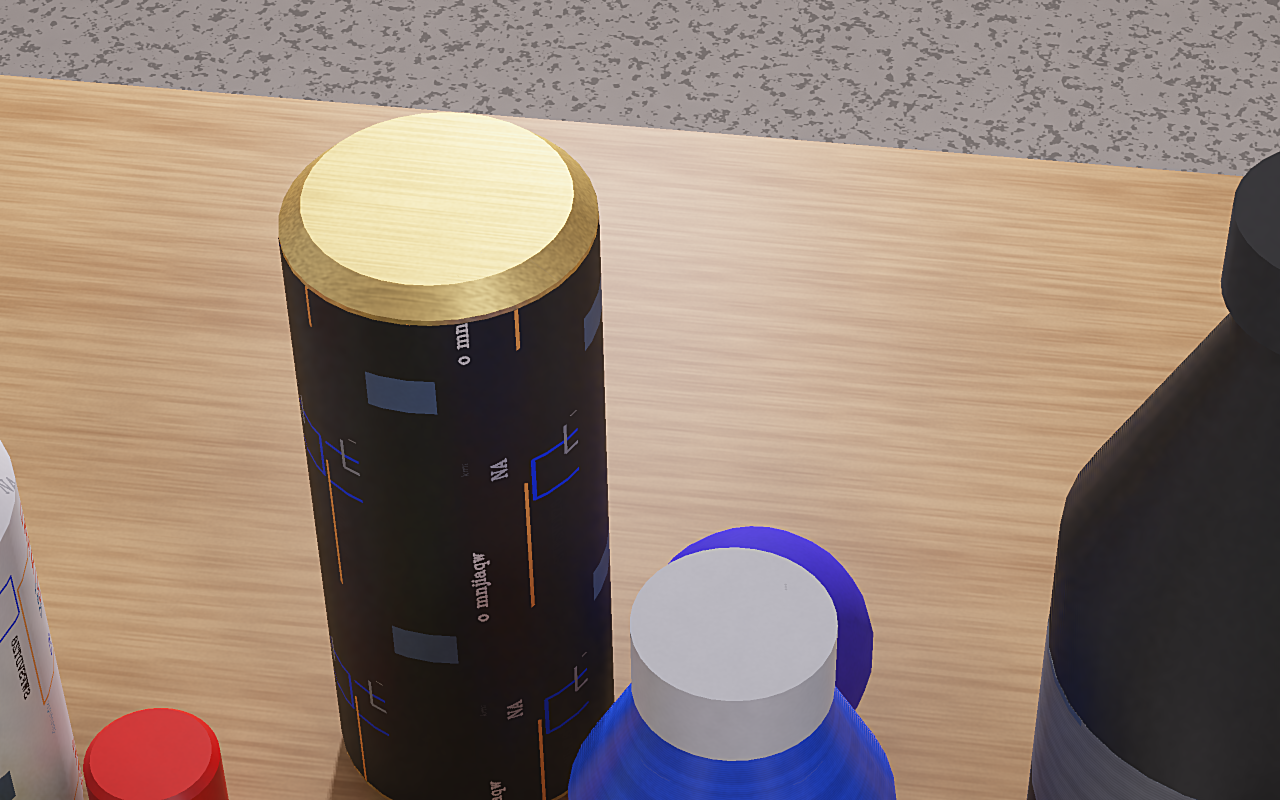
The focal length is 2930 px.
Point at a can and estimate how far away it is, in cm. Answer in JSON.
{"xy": [455, 450], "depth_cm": 48.5}
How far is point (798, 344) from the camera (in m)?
0.65
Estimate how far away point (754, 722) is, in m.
0.41
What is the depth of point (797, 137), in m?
1.89
